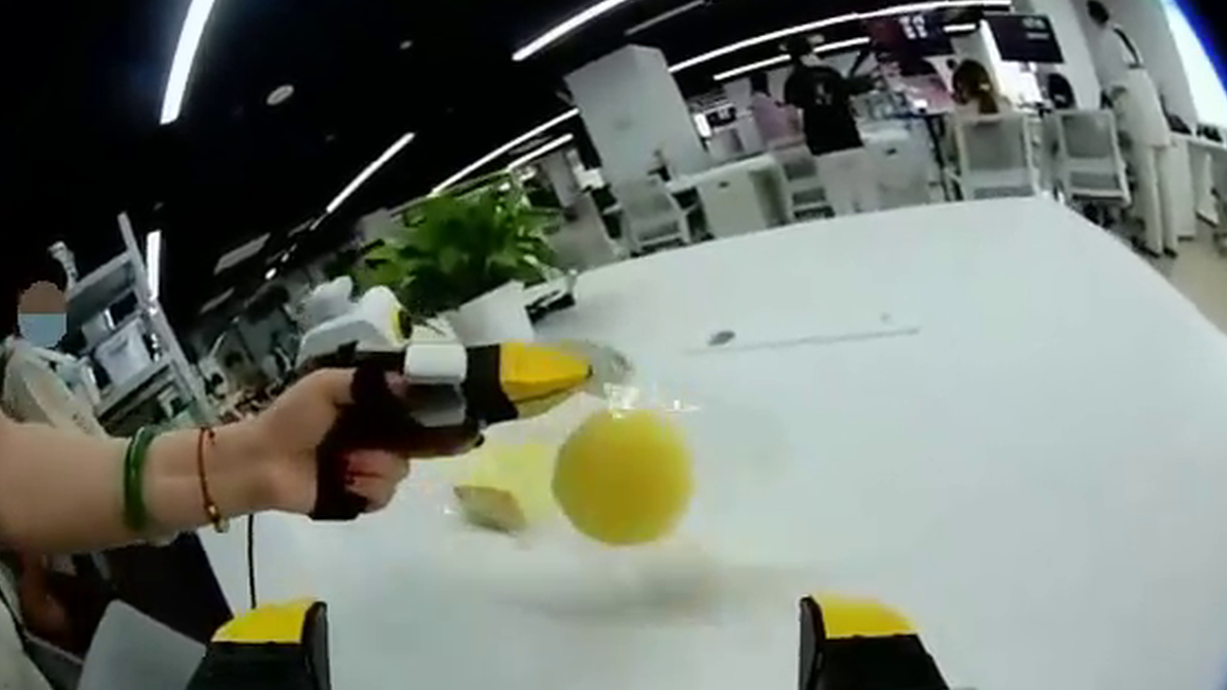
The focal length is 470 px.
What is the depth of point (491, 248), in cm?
77.7
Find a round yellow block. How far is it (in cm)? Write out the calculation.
Location: (626, 463)
Edge pixels: (553, 477), (690, 477)
Size in pixels = 690 - 553 = 137 px
True size ≈ 7.5 cm
Depth = focal length × true size / size in pixels = 470 × 7.5 / 137 = 25.7 cm
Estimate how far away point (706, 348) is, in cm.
56.1
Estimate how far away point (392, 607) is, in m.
0.364
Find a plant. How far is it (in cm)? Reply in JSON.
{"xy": [474, 242], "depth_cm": 76.6}
